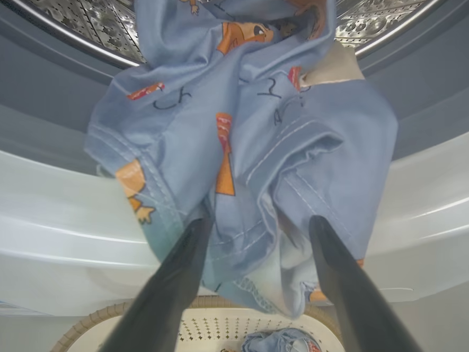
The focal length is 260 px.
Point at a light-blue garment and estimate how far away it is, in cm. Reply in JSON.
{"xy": [302, 155], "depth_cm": 9.8}
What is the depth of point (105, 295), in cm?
24.8
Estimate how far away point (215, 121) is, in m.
0.102
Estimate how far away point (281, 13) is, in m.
0.152
